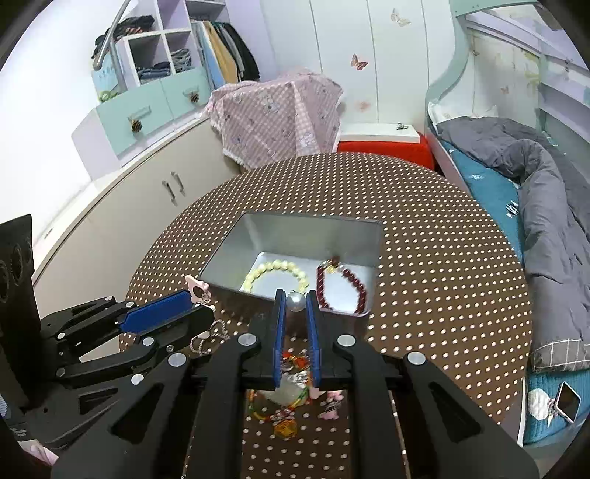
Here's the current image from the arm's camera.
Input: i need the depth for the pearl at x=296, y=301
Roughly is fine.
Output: roughly 12 cm
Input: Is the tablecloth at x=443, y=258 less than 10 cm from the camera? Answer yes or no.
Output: no
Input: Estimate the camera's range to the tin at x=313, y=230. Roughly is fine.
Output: roughly 22 cm
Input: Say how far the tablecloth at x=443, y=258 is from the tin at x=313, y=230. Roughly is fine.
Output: roughly 16 cm
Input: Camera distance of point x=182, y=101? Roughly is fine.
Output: roughly 89 cm
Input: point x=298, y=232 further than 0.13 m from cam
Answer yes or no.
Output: yes
